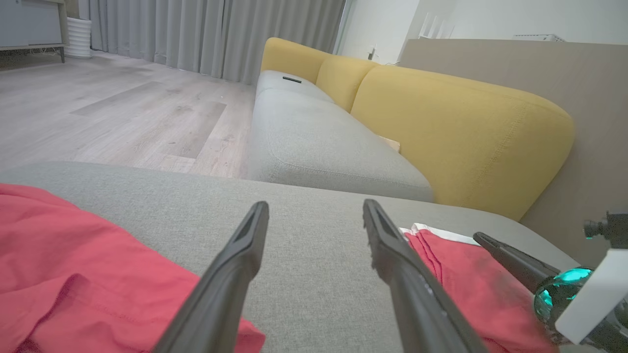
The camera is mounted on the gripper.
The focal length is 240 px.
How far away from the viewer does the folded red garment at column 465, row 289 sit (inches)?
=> 9.5in
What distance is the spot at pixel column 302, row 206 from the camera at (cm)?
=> 37.6cm
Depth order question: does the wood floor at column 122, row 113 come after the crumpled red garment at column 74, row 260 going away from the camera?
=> yes
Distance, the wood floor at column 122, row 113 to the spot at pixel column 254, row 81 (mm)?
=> 2289mm
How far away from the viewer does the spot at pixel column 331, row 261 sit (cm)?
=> 27.9cm
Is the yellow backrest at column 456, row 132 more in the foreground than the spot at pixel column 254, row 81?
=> yes
